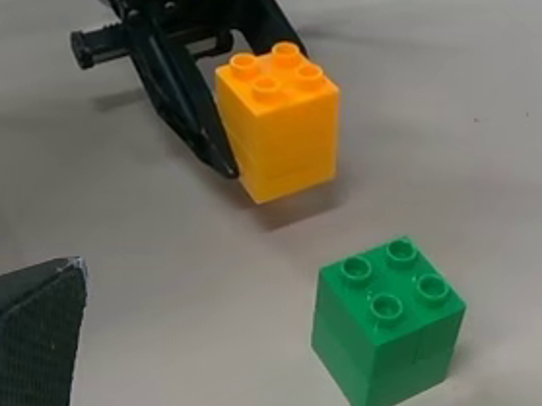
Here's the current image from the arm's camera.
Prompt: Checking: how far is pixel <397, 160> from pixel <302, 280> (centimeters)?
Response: 7.2

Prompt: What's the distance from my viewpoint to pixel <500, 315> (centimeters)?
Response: 24.6

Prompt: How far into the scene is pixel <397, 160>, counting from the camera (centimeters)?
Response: 29.9

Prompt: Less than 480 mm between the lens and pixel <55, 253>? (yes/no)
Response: yes

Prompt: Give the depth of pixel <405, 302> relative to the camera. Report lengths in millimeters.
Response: 211

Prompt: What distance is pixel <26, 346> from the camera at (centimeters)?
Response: 7.9

